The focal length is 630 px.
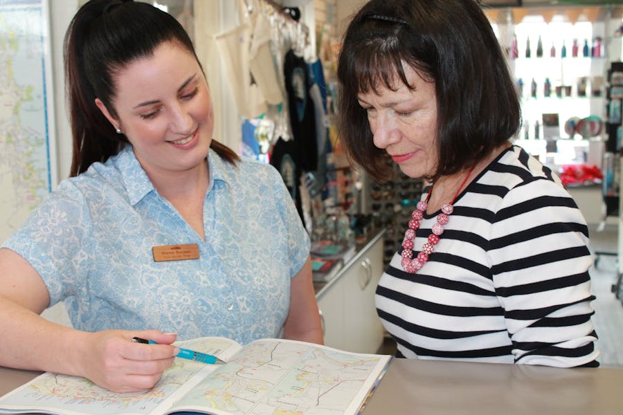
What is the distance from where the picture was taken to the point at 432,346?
1416 mm

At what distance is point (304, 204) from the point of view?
4484 mm

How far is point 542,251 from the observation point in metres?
1.23

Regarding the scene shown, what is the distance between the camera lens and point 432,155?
1.47 meters

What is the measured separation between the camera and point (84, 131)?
171 centimetres

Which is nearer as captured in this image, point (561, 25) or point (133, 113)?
point (133, 113)

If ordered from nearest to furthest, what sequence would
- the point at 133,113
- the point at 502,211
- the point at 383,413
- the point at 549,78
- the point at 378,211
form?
the point at 383,413 → the point at 502,211 → the point at 133,113 → the point at 378,211 → the point at 549,78

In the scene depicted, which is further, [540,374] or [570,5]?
[570,5]

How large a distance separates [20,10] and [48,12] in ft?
0.32

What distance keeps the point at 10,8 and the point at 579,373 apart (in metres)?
2.08

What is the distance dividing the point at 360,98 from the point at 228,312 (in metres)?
0.63

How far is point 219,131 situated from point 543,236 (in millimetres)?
2466

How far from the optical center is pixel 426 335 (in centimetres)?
141

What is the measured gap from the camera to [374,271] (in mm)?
5043

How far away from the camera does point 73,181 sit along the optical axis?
1602mm

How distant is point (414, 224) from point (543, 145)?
6696 mm

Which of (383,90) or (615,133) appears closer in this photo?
(383,90)

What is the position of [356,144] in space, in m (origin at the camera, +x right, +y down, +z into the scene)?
(0.13, -0.17, 1.74)

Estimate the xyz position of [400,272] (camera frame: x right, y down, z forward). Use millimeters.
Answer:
(219, 161, 1542)

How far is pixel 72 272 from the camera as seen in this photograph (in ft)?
4.88

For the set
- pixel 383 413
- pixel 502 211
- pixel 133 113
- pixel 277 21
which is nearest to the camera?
pixel 383 413

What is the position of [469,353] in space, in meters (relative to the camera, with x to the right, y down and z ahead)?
(0.35, 0.32, 1.38)

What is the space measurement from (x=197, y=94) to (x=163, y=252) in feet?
1.36
